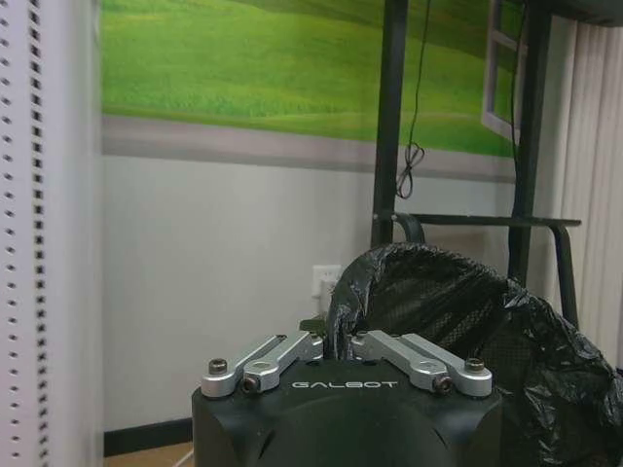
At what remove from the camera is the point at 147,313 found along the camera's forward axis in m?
0.882

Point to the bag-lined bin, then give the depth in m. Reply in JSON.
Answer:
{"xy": [467, 332], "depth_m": 0.285}

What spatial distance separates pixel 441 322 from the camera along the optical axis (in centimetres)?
28.0

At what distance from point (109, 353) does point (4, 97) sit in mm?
687

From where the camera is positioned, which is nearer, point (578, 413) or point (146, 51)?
point (578, 413)

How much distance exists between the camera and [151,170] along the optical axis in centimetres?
85.3

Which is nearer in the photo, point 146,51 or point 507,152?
point 146,51

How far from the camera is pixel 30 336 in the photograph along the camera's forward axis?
0.347 meters

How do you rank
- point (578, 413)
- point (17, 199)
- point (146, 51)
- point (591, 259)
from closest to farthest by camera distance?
1. point (578, 413)
2. point (17, 199)
3. point (146, 51)
4. point (591, 259)

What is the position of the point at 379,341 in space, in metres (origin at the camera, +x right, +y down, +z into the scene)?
(0.030, 0.047, 0.172)

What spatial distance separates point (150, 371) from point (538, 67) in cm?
134.6

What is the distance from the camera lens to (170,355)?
2.995ft

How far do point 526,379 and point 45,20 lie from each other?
49.2 cm

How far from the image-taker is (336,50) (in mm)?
991

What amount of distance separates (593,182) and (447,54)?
0.632m

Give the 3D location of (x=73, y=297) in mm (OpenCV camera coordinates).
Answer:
(-238, 59, 377)

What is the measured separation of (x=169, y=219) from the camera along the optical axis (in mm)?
880

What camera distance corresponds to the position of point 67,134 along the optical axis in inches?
14.18
